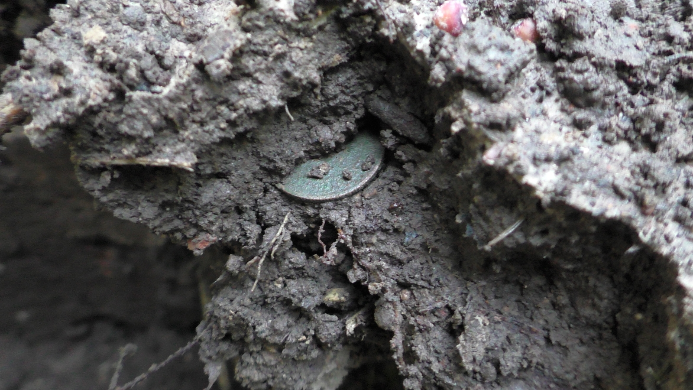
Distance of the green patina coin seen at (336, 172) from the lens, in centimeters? 10.3 centimeters
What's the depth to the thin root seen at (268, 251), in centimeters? 10.3 centimeters
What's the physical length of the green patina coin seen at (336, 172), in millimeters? 23 millimeters
